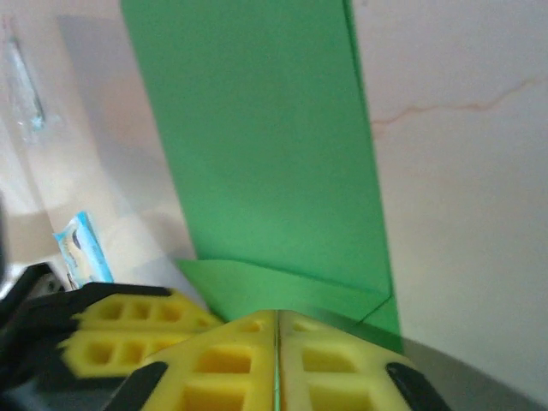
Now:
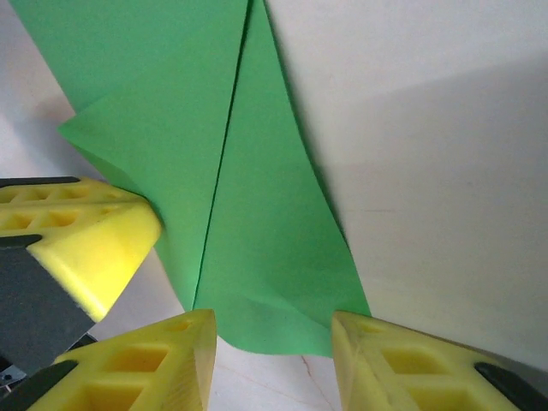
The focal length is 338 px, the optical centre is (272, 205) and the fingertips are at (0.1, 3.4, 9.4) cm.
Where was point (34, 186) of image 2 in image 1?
[138, 297]
